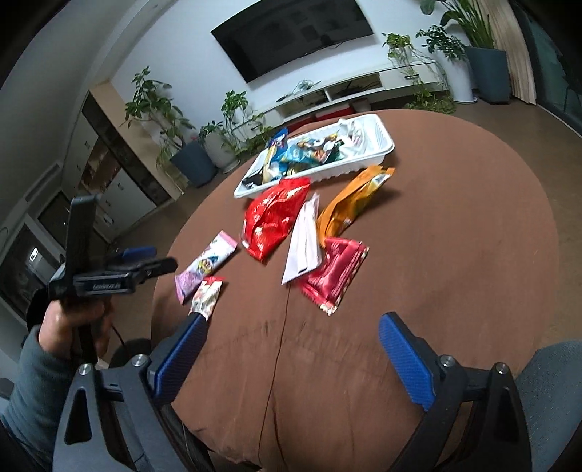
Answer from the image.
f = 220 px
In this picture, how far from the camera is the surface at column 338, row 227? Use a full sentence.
From the lens, the surface at column 338, row 227 is about 0.222m away.
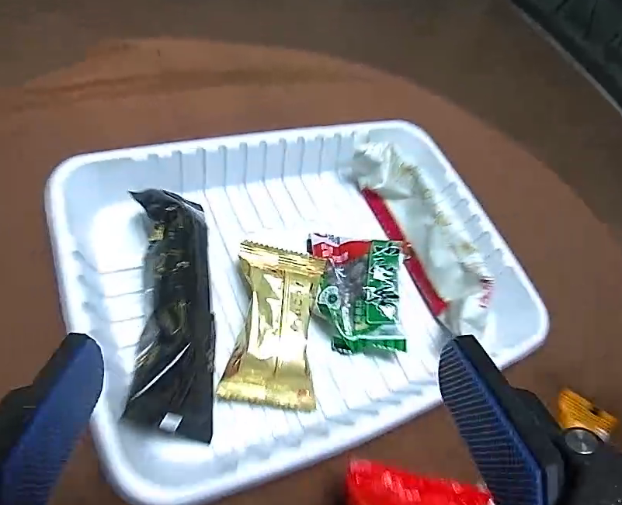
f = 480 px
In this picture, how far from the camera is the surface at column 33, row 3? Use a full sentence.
From the lens, the surface at column 33, row 3 is about 1.055m away.
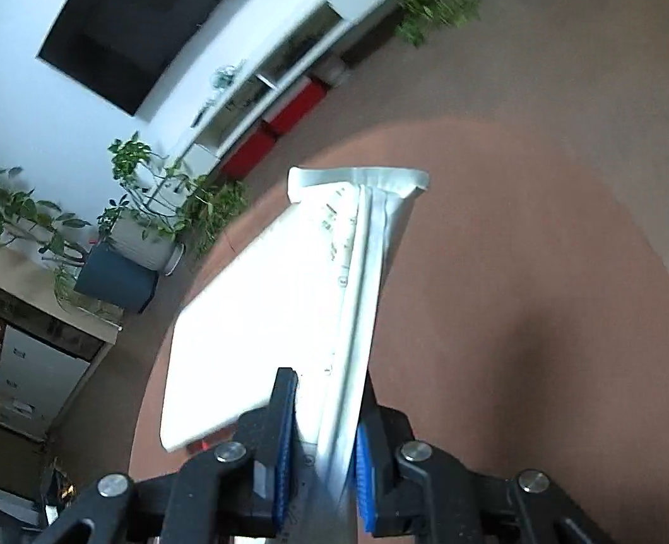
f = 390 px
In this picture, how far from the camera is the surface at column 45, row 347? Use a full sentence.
From the lens, the surface at column 45, row 347 is about 2.442m away.
